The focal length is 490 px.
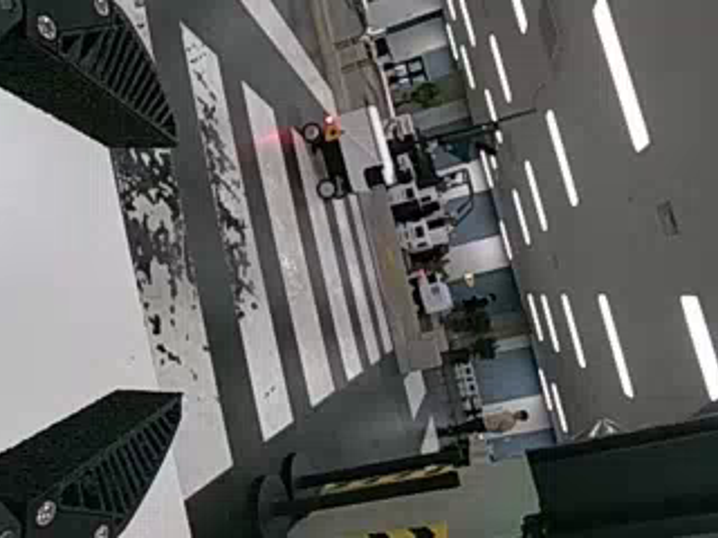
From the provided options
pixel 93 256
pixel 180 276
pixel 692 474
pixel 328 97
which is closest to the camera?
pixel 93 256

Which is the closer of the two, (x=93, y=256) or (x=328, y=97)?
(x=93, y=256)

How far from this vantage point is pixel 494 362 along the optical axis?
14078 mm

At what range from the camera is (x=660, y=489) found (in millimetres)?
1260

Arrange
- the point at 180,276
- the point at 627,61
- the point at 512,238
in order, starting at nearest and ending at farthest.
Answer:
1. the point at 180,276
2. the point at 627,61
3. the point at 512,238

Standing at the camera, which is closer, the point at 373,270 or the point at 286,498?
the point at 286,498

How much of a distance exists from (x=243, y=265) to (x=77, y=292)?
7.213ft

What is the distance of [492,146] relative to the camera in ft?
20.909

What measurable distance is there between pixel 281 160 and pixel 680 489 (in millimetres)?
3231

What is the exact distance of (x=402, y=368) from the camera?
21.563 ft

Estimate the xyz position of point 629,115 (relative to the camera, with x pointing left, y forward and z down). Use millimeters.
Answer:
(-2122, 3803, -1209)

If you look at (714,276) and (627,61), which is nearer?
(714,276)

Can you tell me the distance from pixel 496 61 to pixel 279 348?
25.795 ft

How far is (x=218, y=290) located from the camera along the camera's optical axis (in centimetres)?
231.4

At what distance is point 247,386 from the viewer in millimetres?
2360

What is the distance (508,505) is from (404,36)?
48.707 ft

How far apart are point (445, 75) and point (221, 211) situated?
43.527 ft

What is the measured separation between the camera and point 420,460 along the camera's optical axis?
2476 mm

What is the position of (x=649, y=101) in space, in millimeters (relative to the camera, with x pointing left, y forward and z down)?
(-2099, 3496, -1210)

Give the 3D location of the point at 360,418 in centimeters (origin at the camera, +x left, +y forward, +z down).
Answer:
(-0.8, 411.8, 126.1)

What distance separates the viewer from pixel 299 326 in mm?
3252

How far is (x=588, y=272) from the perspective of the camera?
20.963 ft

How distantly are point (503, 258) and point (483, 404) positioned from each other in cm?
427.1
